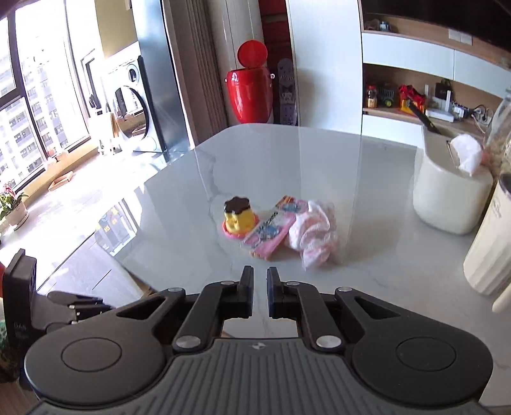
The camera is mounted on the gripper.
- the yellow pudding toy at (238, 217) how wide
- 4.2 cm.
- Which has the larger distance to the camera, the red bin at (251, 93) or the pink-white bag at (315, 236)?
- The red bin.
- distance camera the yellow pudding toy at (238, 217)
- 29.5 cm.
